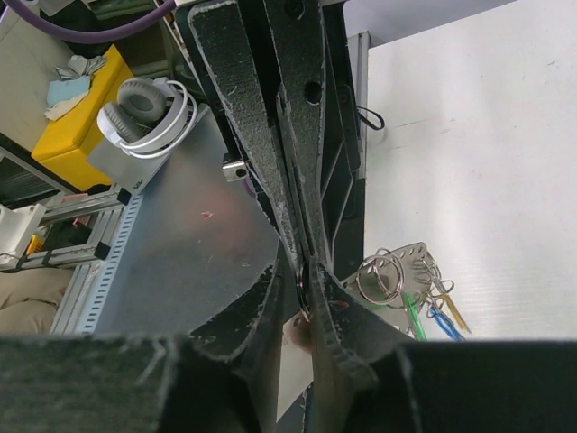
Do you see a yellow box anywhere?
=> yes
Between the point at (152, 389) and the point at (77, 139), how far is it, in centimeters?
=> around 246 centimeters
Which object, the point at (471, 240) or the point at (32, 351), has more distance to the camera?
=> the point at (471, 240)
